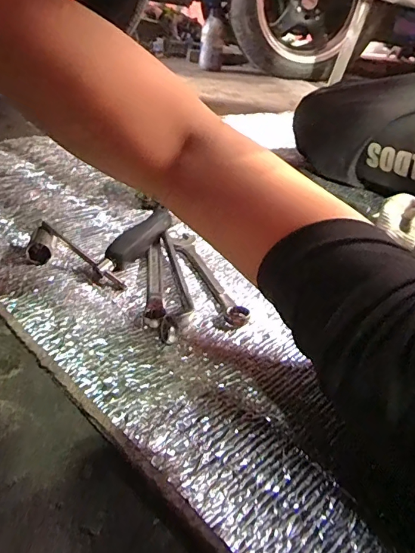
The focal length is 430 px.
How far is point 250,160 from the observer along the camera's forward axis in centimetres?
27.4

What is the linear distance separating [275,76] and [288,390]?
65.98 inches

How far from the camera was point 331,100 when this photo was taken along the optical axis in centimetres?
66.8

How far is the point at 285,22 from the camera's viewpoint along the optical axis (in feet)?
5.407

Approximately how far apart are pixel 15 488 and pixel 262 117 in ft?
3.292

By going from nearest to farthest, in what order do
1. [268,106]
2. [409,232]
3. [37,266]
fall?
[37,266]
[409,232]
[268,106]

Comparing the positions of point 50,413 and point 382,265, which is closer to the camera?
point 382,265

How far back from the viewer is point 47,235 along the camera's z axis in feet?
1.332

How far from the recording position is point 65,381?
11.30 inches

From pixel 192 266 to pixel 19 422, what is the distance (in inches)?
8.24

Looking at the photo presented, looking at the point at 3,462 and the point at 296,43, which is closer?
the point at 3,462

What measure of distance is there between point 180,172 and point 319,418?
18.6cm

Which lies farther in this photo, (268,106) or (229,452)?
(268,106)

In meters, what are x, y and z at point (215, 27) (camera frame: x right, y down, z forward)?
(0.032, -0.997, 1.712)

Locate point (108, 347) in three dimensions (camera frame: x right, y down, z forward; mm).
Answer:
(-73, 52, 315)

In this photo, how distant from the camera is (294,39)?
167.8cm

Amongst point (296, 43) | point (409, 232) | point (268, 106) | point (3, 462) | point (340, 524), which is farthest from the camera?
point (296, 43)

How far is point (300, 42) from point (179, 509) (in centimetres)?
184.0

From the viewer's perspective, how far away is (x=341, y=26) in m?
1.640

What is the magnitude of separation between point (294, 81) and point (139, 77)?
158.1cm

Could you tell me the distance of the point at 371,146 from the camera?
23.96 inches

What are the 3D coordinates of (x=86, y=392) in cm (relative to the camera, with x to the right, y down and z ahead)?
(-7.9, 7.5, 27.8)

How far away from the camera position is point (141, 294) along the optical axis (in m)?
0.376
